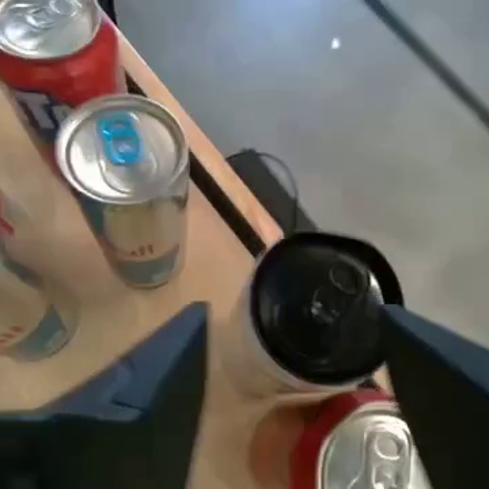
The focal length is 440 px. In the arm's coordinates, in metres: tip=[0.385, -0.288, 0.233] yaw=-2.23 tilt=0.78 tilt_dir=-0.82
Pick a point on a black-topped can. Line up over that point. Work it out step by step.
Black-topped can: at (321, 313)
Spot straight below the gripper: (280, 350)
Offset right in the picture ≈ 0.013 m
Offset up in the picture ≈ 0.013 m
Picture right, in the arm's axes = (cos(yaw), sin(yaw)) = (cos(-2.23), sin(-2.23)) = (-0.612, -0.790)
Picture up, in the arm's axes = (-sin(yaw), cos(yaw)) = (0.790, -0.612)
Move = offset right * picture right + offset up * picture up = 0.013 * (-0.612, -0.790) + 0.013 * (0.790, -0.612) = (0.002, -0.018) m
New position = tip + move = (0.385, -0.288) + (0.002, -0.018) = (0.387, -0.306) m
Length of the move = sqrt(0.002^2 + (-0.018)^2) = 0.018 m
Already lined up (within 0.02 m)? 0.018 < 0.02, so yes
